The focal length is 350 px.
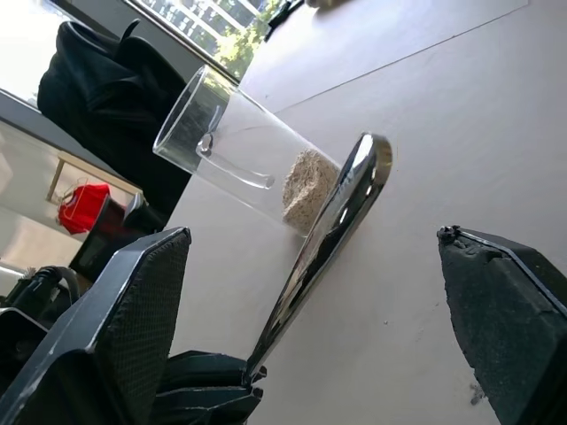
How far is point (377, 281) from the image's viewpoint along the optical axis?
19.9 cm

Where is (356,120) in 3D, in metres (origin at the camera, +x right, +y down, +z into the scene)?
(0.063, -0.077, 0.290)

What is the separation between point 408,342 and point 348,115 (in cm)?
20.1

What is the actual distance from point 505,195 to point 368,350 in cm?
10.0

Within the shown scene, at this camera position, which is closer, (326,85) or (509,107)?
(509,107)

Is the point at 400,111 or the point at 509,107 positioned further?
the point at 400,111

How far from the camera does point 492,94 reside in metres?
0.19

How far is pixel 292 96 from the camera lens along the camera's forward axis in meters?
0.43

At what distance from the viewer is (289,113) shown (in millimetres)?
416

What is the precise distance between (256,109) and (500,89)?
13.8 cm

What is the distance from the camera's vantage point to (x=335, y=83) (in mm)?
354

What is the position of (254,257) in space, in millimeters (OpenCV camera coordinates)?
(-22, 39, 320)

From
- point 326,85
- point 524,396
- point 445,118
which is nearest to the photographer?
point 524,396

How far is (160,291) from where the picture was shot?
0.253 ft

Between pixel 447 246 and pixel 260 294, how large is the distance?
0.693 feet

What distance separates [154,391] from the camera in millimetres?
72

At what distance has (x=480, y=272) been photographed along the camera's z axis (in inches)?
3.03

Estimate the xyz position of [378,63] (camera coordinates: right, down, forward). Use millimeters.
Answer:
(86, -131, 304)

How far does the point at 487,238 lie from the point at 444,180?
0.12 m

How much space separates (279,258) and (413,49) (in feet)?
0.64

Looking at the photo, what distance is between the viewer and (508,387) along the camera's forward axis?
0.07 meters

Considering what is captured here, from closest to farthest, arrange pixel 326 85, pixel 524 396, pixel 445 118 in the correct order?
pixel 524 396, pixel 445 118, pixel 326 85

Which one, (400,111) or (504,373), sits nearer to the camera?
(504,373)
